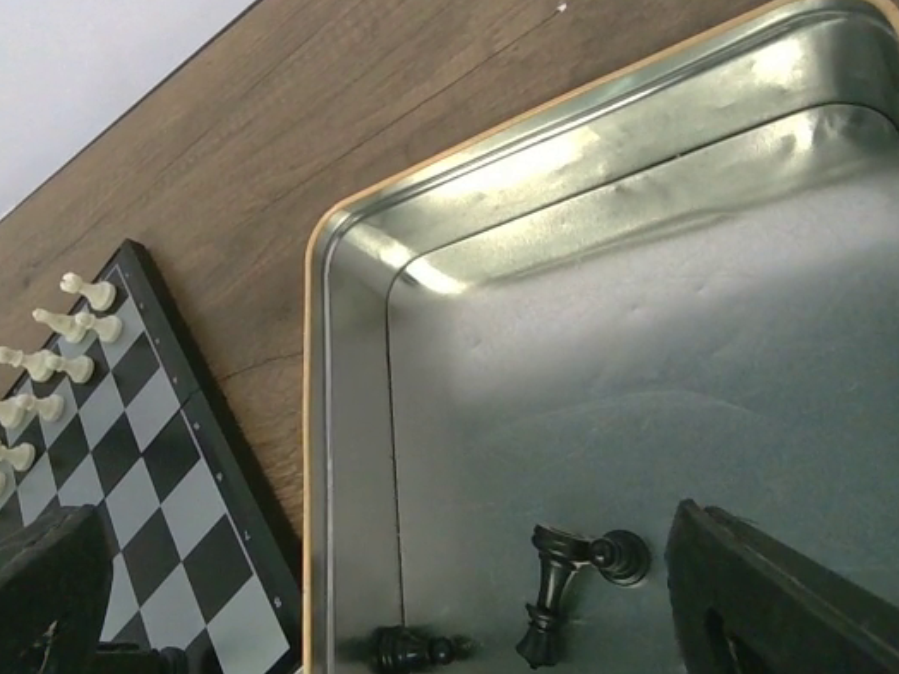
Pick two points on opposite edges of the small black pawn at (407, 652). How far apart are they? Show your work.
Physical size ≈ 2.5 cm
Edge pixels: (374, 652), (453, 652)
Apparent size = 453 - 374 = 79 px
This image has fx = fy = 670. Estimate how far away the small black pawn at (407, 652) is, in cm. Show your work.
Depth = focal length × physical size / apparent size = 670 × 2.5 / 79 = 21.2 cm
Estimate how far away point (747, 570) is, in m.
0.074
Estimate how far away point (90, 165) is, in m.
0.519
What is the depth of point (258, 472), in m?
0.296
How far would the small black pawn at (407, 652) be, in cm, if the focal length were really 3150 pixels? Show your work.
Depth = focal length × physical size / apparent size = 3150 × 2.5 / 79 = 99.7 cm
